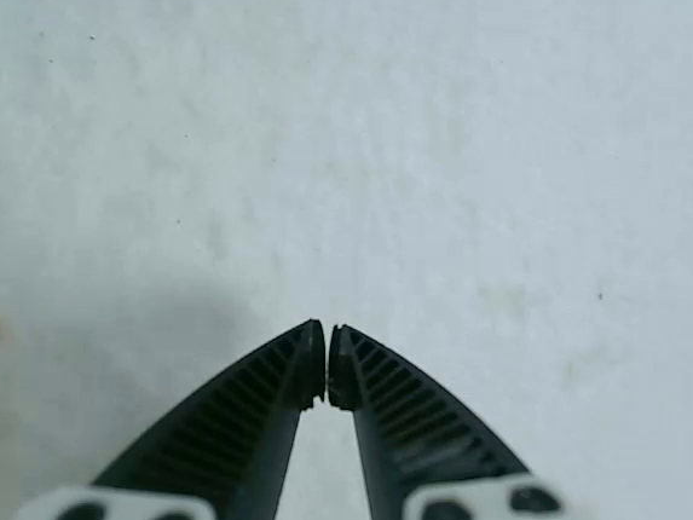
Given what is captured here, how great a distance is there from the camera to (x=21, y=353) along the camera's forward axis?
0.500 feet

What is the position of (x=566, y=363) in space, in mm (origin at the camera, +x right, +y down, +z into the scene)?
(90, 42, 221)

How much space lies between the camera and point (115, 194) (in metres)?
0.166

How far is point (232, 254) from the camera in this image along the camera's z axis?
6.97 inches

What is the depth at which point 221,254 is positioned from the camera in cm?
17.6

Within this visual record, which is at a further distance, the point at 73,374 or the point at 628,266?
the point at 628,266

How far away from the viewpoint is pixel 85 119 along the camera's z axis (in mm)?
166

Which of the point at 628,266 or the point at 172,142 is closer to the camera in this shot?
the point at 172,142

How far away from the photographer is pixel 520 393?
21.2cm

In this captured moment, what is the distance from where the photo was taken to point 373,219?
19.4 centimetres

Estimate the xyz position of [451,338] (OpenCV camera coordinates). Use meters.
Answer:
(0.039, 0.029, 0.202)

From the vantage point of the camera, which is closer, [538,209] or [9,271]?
[9,271]

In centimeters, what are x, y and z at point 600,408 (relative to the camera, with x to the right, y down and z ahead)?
(10.5, 6.1, 22.4)

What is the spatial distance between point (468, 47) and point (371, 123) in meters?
0.058

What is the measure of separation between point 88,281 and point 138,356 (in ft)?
0.086

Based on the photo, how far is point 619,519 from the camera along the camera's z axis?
220 mm

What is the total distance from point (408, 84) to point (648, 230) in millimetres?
130

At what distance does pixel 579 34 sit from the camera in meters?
0.244

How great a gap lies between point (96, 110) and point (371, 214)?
9.3cm

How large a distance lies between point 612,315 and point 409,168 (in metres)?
0.112
